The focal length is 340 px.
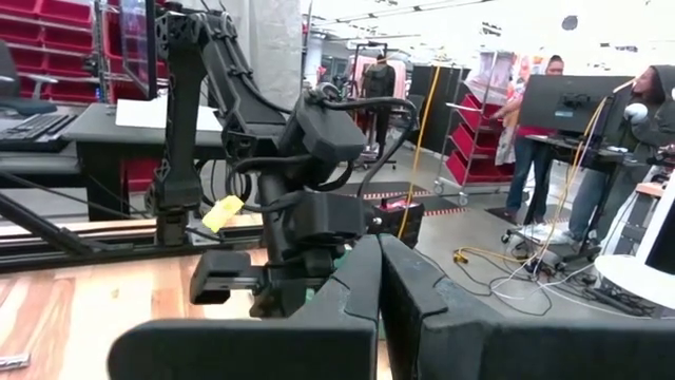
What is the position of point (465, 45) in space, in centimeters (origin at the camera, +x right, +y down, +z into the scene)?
(164.1, -192.7, 451.5)

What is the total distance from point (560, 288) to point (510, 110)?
1909mm

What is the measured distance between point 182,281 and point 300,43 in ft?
7.079

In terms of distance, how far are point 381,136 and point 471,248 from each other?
8.999 ft

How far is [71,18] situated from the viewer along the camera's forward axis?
4.286m

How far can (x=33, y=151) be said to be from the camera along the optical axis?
2.914 ft

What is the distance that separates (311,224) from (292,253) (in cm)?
3.8

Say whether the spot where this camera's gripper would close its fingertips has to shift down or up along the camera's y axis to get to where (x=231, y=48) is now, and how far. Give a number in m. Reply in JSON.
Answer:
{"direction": "up", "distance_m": 0.199}

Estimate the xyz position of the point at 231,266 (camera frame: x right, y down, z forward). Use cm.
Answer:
(-8.3, 5.7, 25.7)

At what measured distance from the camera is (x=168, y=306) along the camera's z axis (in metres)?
0.510

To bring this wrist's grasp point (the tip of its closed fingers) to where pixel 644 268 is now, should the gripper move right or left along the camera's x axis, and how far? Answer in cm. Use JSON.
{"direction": "right", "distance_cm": 117.5}

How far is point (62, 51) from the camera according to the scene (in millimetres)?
4301

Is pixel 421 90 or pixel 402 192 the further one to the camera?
pixel 421 90

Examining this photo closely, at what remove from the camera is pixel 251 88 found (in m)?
0.405

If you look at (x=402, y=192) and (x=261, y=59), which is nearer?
(x=261, y=59)

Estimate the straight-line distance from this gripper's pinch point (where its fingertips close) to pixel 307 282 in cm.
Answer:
17.6

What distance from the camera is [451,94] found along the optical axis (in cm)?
455.0

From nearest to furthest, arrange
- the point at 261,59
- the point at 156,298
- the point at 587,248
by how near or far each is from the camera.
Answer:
the point at 156,298 < the point at 261,59 < the point at 587,248

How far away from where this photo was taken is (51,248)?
0.578 meters

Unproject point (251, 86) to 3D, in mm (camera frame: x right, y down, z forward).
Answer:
(-108, -125, 407)

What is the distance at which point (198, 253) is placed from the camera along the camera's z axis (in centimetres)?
66.0

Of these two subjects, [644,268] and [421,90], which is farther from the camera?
[421,90]

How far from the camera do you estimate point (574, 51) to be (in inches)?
165.00

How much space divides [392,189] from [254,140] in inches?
154.72

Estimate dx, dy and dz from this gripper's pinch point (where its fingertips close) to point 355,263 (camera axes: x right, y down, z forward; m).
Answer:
(-0.007, -0.001, -0.027)

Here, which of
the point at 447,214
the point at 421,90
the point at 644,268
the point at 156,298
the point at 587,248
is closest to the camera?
the point at 156,298
